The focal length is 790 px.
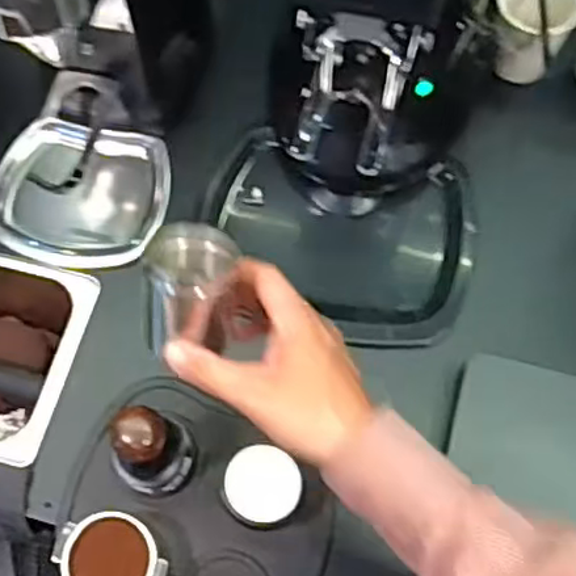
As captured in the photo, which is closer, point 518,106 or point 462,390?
point 462,390

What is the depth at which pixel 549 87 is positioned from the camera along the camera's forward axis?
30.21 inches

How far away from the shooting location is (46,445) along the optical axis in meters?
0.634

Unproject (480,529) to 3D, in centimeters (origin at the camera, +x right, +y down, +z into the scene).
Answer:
(10.1, 12.7, 41.4)

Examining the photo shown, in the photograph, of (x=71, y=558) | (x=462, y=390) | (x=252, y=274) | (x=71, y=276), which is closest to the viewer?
(x=252, y=274)

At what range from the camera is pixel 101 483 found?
2.028 feet

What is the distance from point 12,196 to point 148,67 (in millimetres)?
174

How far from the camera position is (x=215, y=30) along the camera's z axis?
2.627 feet

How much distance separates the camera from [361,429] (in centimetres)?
44.8

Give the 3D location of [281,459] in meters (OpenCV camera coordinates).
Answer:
(-0.005, 0.127, 0.577)

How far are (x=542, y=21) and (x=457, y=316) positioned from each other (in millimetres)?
266

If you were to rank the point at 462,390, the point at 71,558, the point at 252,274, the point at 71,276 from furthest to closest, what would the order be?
1. the point at 71,276
2. the point at 462,390
3. the point at 71,558
4. the point at 252,274

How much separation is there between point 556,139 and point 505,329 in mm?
196

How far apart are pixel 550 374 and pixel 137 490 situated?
0.336 metres

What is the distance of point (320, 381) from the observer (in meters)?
0.459

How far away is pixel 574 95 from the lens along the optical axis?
76.6 centimetres

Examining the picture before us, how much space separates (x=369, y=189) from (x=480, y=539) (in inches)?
15.59

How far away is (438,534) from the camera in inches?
16.29

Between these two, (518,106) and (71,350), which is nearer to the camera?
(71,350)

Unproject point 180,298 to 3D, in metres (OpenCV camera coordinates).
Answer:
(-0.067, 0.007, 0.489)

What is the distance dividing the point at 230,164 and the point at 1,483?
348 millimetres

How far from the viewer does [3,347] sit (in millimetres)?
780
